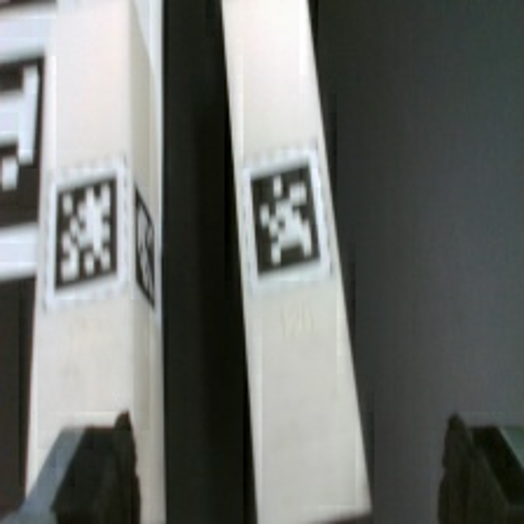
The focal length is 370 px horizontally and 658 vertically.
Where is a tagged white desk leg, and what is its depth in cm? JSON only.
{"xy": [309, 464], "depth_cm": 10.1}
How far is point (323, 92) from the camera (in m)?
0.162
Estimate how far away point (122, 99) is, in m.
0.127
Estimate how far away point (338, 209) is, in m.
0.150
